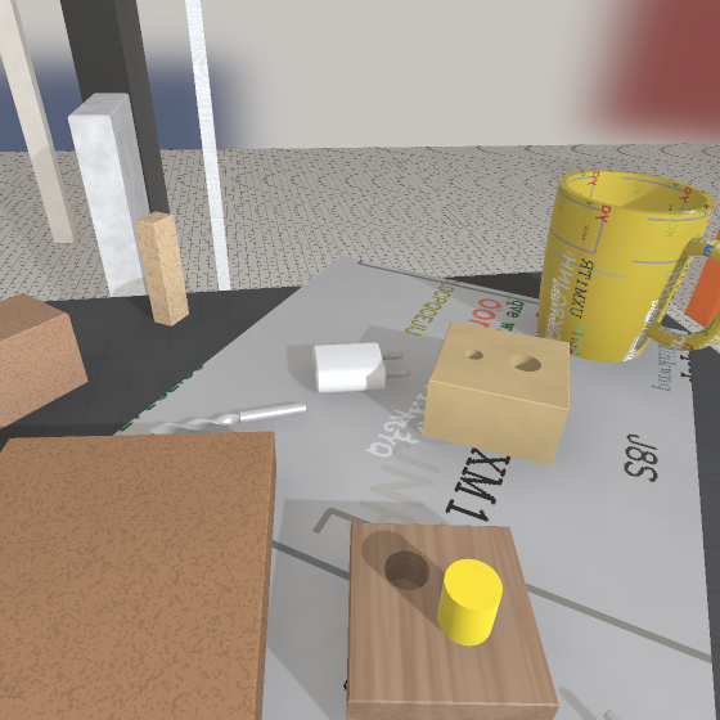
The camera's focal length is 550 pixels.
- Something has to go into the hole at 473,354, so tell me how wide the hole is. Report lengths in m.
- 0.010 metres
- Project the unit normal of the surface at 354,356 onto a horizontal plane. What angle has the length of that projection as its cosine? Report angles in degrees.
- 90 deg
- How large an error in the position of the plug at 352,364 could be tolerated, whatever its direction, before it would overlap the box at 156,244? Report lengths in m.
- 0.105 metres
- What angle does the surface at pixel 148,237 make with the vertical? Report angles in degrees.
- 1 deg
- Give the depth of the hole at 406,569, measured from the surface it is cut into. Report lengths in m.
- 0.017 metres
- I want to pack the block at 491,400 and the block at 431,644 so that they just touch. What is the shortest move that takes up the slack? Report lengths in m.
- 0.066 metres
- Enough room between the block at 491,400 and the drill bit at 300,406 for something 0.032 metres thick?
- yes
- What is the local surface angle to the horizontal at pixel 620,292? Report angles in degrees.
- 86 deg
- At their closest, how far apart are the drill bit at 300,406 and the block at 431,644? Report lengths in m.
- 0.095 metres
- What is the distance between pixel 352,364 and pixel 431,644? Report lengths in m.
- 0.170 metres
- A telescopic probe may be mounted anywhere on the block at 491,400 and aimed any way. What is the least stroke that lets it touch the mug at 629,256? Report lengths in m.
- 0.045 metres
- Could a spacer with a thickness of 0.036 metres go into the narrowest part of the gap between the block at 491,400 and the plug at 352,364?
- no
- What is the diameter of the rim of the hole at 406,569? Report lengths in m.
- 0.016 metres
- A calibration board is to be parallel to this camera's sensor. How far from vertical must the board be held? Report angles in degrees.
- 34 deg
